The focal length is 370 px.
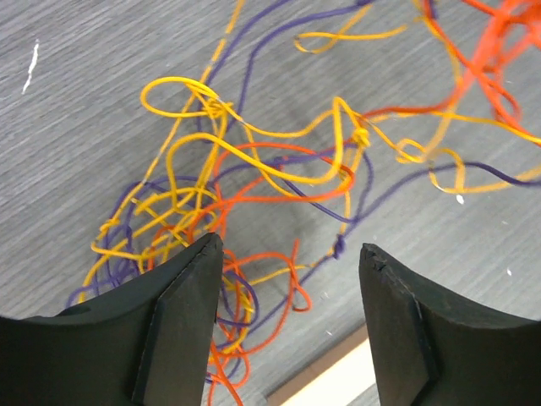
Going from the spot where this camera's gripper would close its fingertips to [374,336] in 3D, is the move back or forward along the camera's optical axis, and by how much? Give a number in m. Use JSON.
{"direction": "back", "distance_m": 0.034}

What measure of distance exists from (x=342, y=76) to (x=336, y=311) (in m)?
0.134

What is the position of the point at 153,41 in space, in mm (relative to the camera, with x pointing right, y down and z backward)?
(-58, -80, -186)

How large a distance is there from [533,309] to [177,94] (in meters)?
0.263

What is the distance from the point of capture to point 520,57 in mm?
220

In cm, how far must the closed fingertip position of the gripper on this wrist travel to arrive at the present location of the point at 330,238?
6.3

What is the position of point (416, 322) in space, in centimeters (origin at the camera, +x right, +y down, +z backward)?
(3.2, 2.6, -7.7)

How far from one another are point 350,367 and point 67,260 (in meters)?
0.157

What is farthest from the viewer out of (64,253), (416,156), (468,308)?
(416,156)

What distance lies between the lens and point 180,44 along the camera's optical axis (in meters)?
0.188

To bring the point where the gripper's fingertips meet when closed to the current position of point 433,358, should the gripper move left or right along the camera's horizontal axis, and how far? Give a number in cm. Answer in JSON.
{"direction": "right", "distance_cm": 2.3}

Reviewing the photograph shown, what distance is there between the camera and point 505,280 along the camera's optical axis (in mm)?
227

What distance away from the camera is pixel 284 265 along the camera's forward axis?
0.666 ft

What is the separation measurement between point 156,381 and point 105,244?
0.123 m

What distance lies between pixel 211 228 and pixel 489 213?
173 millimetres

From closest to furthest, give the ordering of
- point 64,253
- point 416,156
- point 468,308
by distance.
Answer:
point 468,308 < point 64,253 < point 416,156

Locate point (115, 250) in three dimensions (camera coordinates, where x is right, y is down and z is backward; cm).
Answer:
(-7.7, 2.4, -18.8)

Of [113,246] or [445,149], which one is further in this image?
[445,149]

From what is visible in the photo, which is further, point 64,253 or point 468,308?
point 64,253

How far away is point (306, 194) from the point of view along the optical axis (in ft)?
0.665

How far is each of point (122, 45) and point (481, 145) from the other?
0.212 meters

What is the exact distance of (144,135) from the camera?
0.188 m

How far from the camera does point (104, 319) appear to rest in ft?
0.216

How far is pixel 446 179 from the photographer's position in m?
0.216

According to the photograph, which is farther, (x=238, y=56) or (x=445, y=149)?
(x=445, y=149)

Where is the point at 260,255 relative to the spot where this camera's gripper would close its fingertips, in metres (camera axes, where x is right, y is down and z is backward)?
(-0.013, 0.010, -0.052)

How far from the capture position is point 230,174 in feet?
0.642
